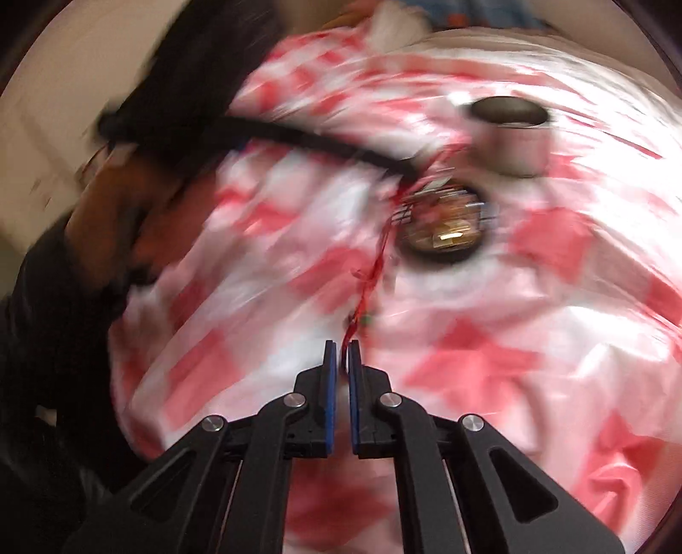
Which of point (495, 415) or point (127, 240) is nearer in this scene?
point (495, 415)

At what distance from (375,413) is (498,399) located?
7.6 cm

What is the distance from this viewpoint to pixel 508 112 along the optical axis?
19.4 cm

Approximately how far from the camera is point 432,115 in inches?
9.97

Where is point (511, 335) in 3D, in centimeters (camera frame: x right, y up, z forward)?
(9.5, -2.8, 12.4)

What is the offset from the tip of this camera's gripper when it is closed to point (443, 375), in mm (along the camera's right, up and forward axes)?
(53, -11, -2)

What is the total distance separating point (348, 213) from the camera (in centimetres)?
21.2

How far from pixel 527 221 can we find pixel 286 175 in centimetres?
23.1

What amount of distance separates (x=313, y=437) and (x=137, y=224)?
0.153 m

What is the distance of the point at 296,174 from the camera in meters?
0.252

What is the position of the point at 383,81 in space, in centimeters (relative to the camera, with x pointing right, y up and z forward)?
(6.9, 34.2, 33.7)

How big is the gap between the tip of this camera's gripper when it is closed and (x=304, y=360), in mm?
27

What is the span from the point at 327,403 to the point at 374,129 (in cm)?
27.2

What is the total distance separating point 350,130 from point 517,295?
23.4 cm

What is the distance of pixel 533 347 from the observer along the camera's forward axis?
4.47 inches

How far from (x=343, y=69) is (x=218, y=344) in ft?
2.010

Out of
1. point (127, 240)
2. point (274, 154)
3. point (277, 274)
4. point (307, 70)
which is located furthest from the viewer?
point (307, 70)

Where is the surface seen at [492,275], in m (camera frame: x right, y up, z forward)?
(0.096, 0.007, 0.148)

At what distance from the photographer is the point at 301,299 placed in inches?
6.81

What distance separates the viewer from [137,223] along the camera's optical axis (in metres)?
0.121

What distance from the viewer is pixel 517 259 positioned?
14.4 centimetres

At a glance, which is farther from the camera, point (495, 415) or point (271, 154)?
point (271, 154)

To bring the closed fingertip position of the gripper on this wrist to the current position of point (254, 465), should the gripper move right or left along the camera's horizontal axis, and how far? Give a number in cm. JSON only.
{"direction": "left", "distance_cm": 2.3}

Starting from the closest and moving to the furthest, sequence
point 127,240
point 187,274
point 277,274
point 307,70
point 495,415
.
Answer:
1. point 495,415
2. point 127,240
3. point 277,274
4. point 187,274
5. point 307,70

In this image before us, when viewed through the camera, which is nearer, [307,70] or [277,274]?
[277,274]

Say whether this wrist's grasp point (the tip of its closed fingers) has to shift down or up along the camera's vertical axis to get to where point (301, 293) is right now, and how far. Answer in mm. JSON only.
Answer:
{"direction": "up", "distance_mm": 31}

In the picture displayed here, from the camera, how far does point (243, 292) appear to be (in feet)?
0.630
